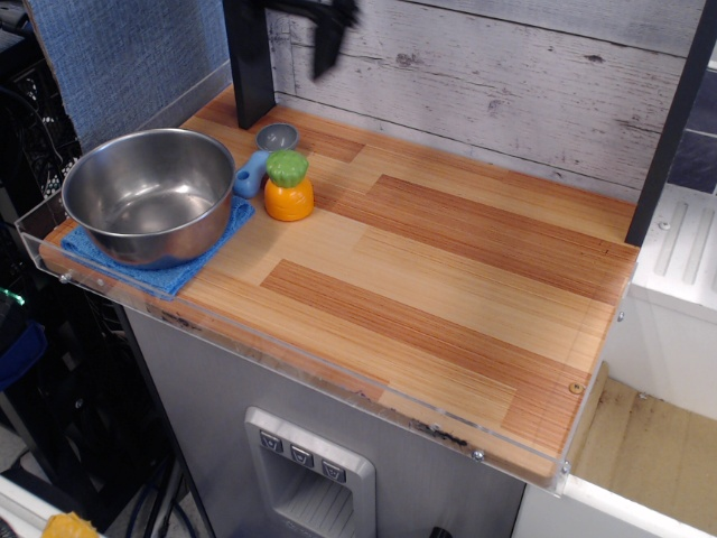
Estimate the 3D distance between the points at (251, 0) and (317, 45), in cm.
5.6
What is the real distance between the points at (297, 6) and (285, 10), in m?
0.01
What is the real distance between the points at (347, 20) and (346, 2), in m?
0.01
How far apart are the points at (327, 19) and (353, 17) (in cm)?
1.6
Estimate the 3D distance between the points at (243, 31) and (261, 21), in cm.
2.2
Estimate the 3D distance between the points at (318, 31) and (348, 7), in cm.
2.3
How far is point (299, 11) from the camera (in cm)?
42.8
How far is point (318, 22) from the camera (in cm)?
41.6
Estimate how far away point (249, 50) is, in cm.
46.1
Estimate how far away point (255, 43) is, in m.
0.47
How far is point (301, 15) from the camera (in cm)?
42.9
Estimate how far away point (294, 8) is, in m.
0.43
